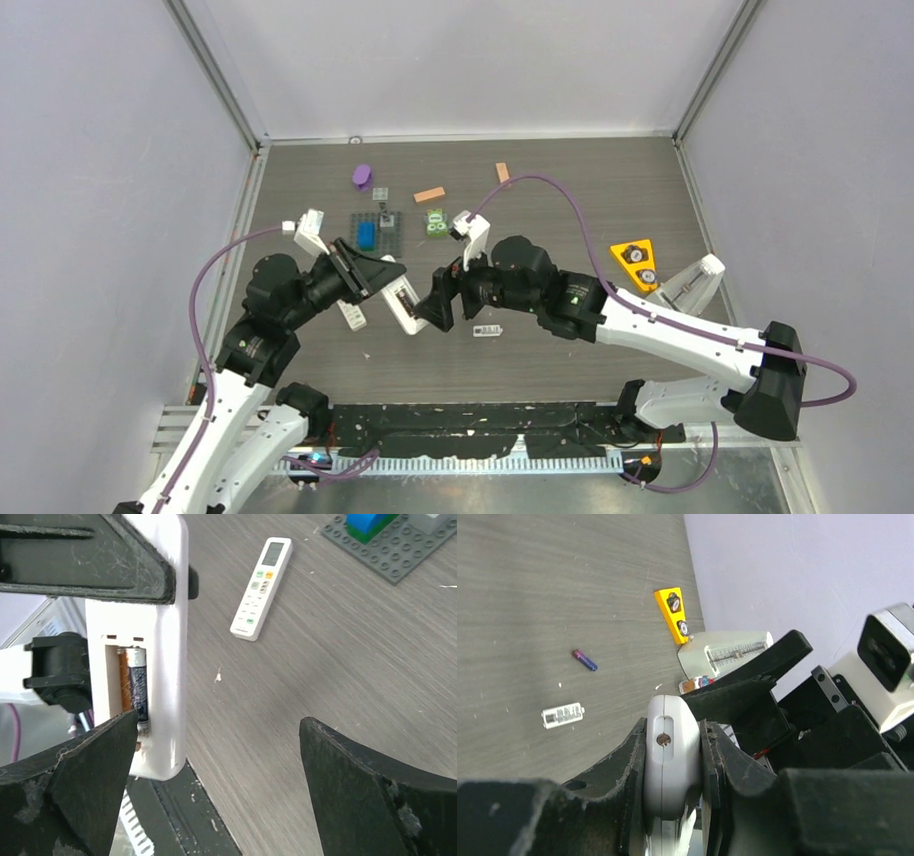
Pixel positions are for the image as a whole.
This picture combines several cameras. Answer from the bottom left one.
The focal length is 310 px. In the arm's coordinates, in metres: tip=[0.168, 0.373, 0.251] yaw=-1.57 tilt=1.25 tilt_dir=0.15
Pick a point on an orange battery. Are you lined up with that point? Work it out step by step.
Orange battery: at (124, 680)
Going straight down, the gripper lands at: (304, 763)
Error right in the image ≈ -0.042 m
Error up in the image ≈ 0.021 m
Image right, in the arm's axes = (cos(yaw), sin(yaw)) = (cos(-1.57), sin(-1.57)) = (0.001, -1.000)
Image up, in the arm's axes = (-sin(yaw), cos(yaw)) = (1.000, 0.001)
Move = error right * image right + error up * image up = -0.042 * (0.001, -1.000) + 0.021 * (1.000, 0.001) = (0.021, 0.042) m
New position = tip + move = (0.168, 0.373) + (0.021, 0.042) = (0.189, 0.415) m
Distance to move = sqrt(0.021^2 + 0.042^2) = 0.047 m
Lined up (within 0.02 m)? 0.047 >= 0.02, so no
